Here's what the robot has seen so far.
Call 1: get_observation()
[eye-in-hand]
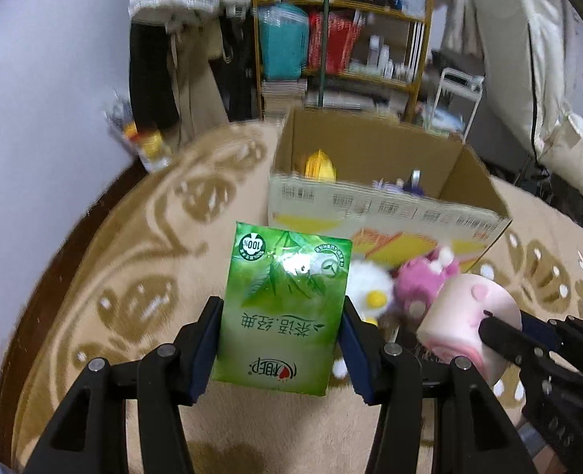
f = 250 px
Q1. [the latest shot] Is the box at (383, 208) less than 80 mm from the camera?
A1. no

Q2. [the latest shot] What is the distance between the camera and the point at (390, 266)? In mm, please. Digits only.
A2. 249

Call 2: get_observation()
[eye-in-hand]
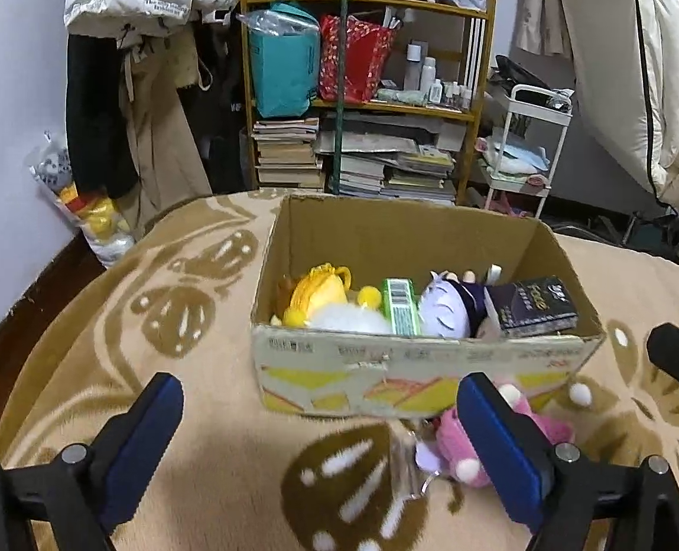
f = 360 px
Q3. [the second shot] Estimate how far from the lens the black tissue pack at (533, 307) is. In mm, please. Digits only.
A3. 232

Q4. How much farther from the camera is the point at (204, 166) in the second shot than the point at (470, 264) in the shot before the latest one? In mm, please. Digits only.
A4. 781

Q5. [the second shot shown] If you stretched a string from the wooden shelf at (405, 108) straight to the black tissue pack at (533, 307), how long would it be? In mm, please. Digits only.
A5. 884

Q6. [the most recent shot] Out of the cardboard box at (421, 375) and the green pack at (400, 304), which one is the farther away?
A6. green pack

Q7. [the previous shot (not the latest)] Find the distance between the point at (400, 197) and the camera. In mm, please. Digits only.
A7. 175

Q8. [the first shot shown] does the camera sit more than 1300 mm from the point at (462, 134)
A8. no

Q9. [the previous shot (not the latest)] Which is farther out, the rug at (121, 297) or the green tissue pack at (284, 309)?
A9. rug

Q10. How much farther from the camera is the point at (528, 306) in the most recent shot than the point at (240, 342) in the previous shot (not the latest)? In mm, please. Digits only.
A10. 140

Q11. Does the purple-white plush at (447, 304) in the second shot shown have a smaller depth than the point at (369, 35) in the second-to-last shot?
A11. yes

